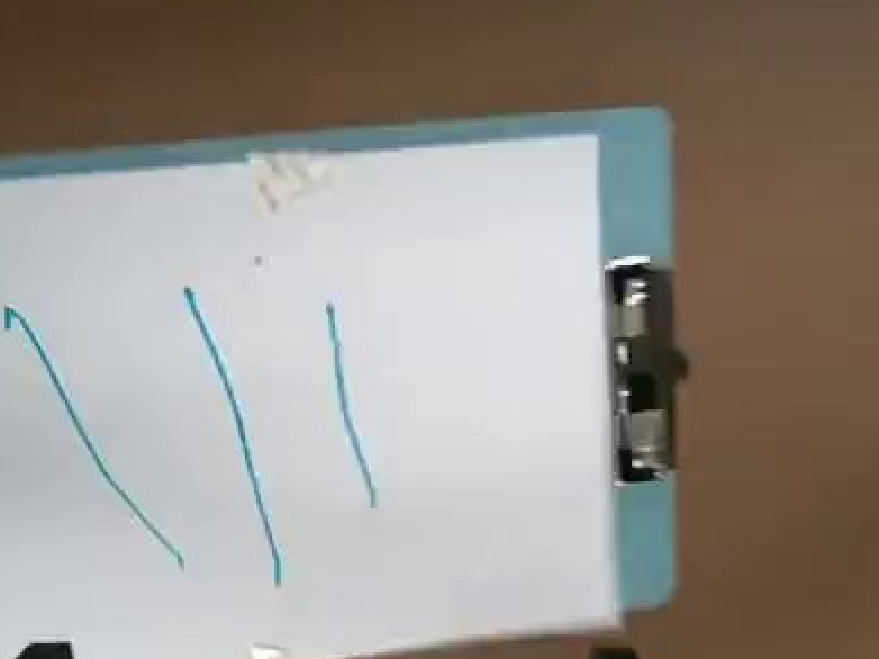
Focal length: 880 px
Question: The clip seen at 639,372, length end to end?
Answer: roughly 9.8cm

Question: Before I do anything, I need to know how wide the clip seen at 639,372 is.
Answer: roughly 3.3cm

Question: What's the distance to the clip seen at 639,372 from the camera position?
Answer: roughly 37.7cm

